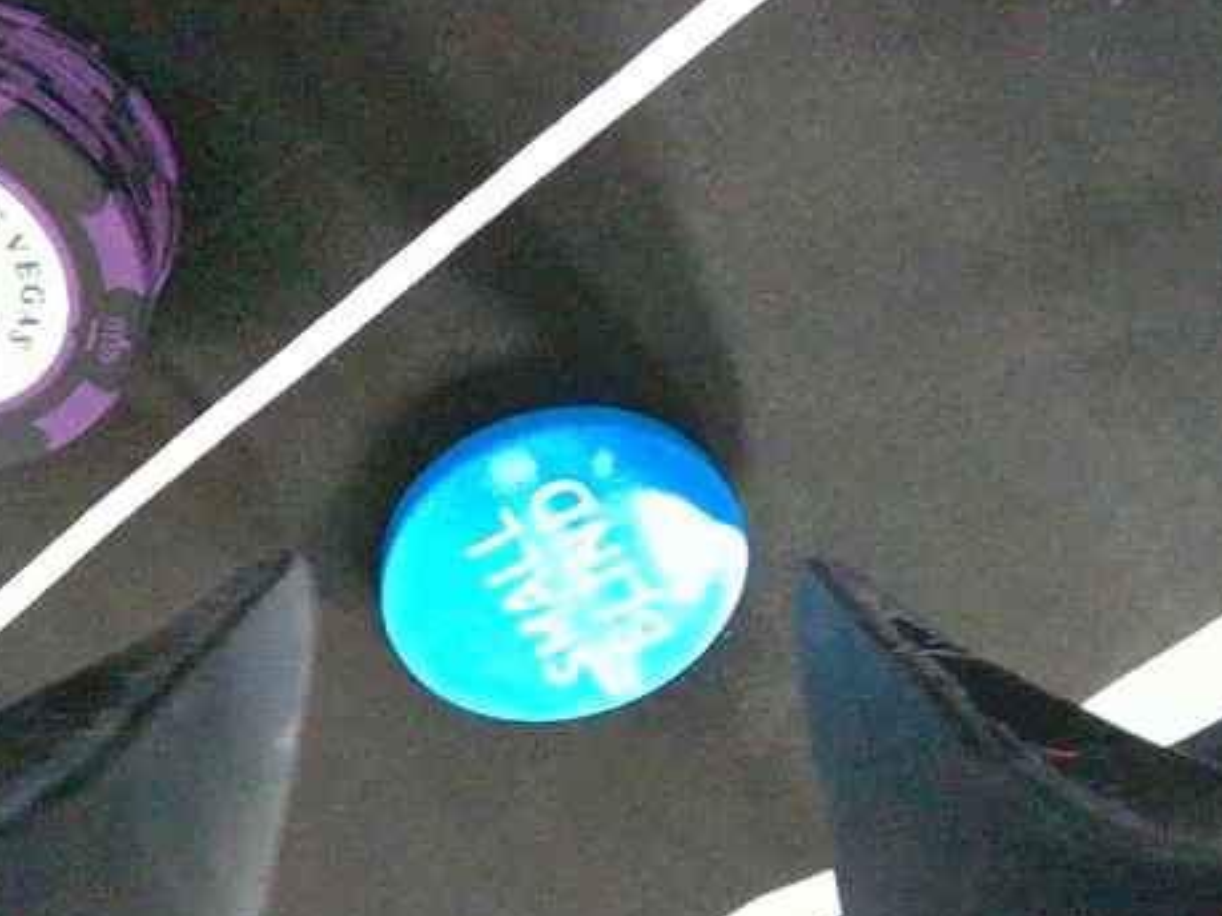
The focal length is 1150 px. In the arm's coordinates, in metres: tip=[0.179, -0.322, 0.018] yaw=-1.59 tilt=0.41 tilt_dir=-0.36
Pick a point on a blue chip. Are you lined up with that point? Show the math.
Blue chip: at (568, 531)
Where the gripper would land: (541, 558)
Error right in the picture: about 0.004 m
Error up in the picture: about 0.004 m
Picture right, in the arm's axes = (cos(yaw), sin(yaw)) = (cos(-1.59), sin(-1.59)) = (-0.019, -1.000)
Picture up, in the arm's axes = (-sin(yaw), cos(yaw)) = (1.000, -0.019)
Move = error right * picture right + error up * picture up = 0.004 * (-0.019, -1.000) + 0.004 * (1.000, -0.019) = (0.004, -0.004) m
Goal = tip + move = (0.179, -0.322) + (0.004, -0.004) = (0.183, -0.326) m
Length of the move = sqrt(0.004^2 + (-0.004)^2) = 0.006 m
Lined up (within 0.02 m)? 0.006 < 0.02, so yes
